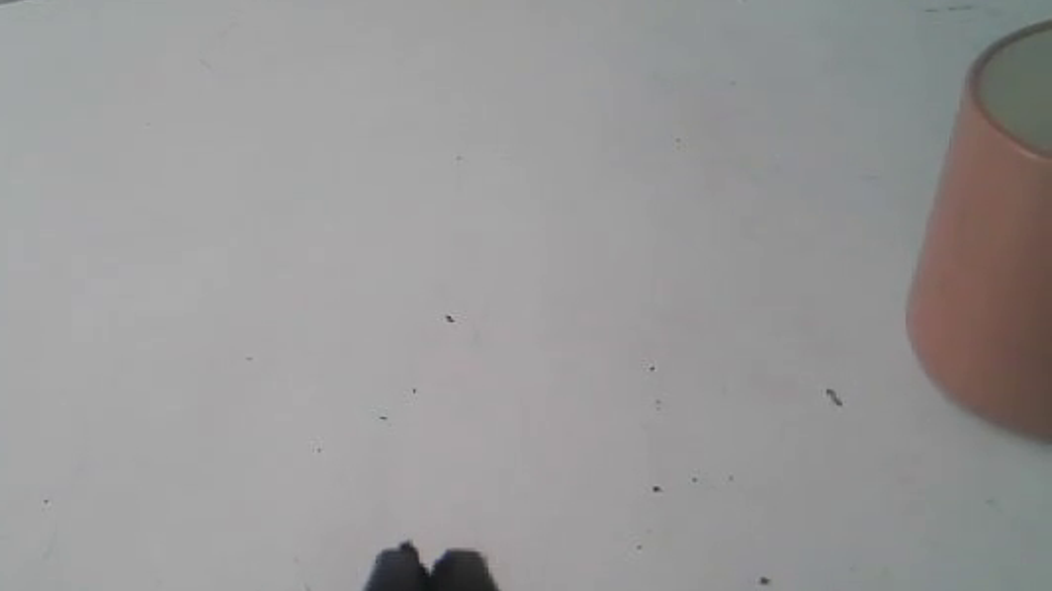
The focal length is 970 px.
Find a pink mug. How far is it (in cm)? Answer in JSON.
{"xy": [991, 295], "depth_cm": 25.2}
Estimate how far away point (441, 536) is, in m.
0.281
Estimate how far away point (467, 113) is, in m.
0.468
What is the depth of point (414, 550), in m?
0.278
